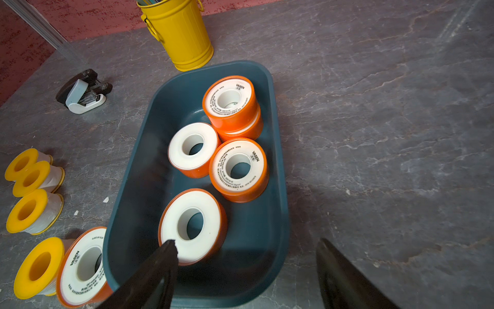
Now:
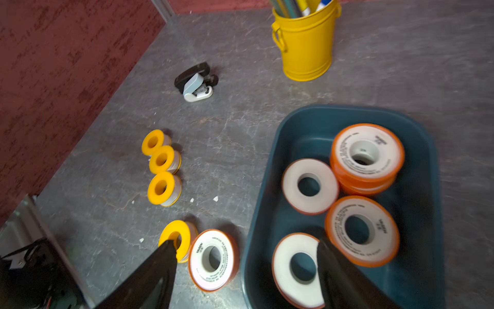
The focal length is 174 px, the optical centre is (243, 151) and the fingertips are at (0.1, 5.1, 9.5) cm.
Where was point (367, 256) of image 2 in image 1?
[245, 185]
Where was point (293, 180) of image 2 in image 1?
[177, 146]
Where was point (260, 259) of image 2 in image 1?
[138, 231]
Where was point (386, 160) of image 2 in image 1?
[245, 98]
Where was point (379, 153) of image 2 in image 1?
[240, 96]
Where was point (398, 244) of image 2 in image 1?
[265, 164]
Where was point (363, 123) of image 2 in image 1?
[225, 78]
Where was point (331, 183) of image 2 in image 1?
[211, 137]
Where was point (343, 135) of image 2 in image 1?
[212, 90]
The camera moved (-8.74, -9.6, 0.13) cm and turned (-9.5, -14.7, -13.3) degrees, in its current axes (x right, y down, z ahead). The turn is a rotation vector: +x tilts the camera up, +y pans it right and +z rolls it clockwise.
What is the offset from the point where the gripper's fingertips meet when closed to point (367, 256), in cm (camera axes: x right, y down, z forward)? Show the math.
Same point in image 1: (245, 185)
Lens distortion: small
With the camera's turn undone = (245, 185) rotated by (9.5, 14.7, 13.3) degrees = (285, 161)
Shift in y = 161 − 256 = -95 px
Pixels from centre = 161 − 151 = 10 px
Depth = (focal length × move down − pixels from centre × move ahead) / shift = (174 × (-9.6) − 10 × 0.13) / (-95) = (-1670.4 − 1.3) / (-95) = -1671.7 / (-95) = 17.6 cm
Right of the camera ≈ 12.6 cm
Down from the camera ≈ 9.9 cm
Offset = (right, down, depth) − fingertips = (12.6, 9.9, 17.6) − (0.1, 5.1, 9.5) = (12.5, 4.8, 8.1) cm
Would the fingertips close on that exact spot? no
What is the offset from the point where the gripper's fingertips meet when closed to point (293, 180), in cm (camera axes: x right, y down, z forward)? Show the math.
Same point in image 1: (177, 146)
Lens distortion: small
With the camera's turn undone = (177, 146) rotated by (9.5, 14.7, 13.3) degrees = (229, 108)
Shift in y = 108 − 180 = -72 px
Pixels from centre = 108 − 151 = -43 px
Depth = (focal length × move down − pixels from centre × move ahead) / shift = (174 × (-9.6) − (-43) × 0.13) / (-72) = (-1670.4 − (-5.59)) / (-72) = -1664.81 / (-72) = 23.1 cm
Right of the camera ≈ 6.6 cm
Down from the camera ≈ 3.6 cm
Offset = (right, down, depth) − fingertips = (6.6, 3.6, 23.1) − (0.1, 5.1, 9.5) = (6.5, -1.5, 13.6) cm
Would the fingertips close on that exact spot? no
